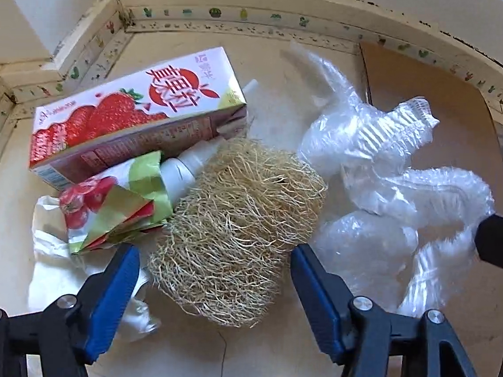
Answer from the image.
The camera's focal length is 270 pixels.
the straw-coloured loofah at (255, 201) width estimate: 5.4 centimeters
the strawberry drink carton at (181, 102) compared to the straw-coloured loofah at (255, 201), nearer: the straw-coloured loofah
